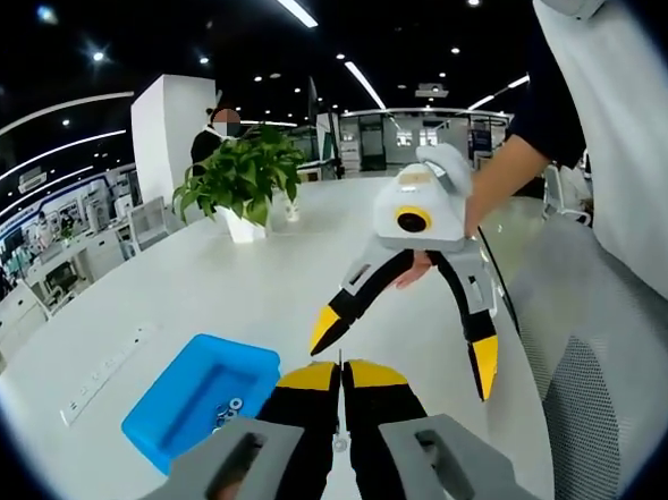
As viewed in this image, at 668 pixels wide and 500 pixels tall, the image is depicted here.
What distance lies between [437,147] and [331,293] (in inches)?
11.47

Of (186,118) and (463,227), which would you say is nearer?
(463,227)

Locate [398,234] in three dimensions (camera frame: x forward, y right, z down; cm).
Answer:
(18.9, 5.2, -1.3)

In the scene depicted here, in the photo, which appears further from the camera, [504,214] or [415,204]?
[504,214]

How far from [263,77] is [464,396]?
4677mm

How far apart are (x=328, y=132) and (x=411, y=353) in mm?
1841

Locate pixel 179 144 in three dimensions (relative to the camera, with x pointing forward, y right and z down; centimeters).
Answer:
(238.2, -197.8, -135.5)

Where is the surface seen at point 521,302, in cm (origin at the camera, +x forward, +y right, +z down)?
(28.2, 29.0, 8.0)

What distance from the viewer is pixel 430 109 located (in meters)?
4.844

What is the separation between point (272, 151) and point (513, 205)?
460.7cm

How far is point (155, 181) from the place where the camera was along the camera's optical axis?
8.015 ft

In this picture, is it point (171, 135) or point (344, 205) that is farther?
point (171, 135)

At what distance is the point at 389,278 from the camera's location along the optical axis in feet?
0.741

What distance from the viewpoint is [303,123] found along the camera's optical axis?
4888mm

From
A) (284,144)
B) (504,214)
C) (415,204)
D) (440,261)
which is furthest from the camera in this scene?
(504,214)

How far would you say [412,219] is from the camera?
168 millimetres

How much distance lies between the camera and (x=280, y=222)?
836mm

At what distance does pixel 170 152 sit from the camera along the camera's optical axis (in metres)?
2.281

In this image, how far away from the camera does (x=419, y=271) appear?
243 mm

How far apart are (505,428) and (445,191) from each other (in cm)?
22.8

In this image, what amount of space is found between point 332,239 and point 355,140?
5.661 metres

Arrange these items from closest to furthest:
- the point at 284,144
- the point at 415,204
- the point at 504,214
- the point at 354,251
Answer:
the point at 415,204 < the point at 354,251 < the point at 284,144 < the point at 504,214

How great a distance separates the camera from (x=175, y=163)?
2373 millimetres
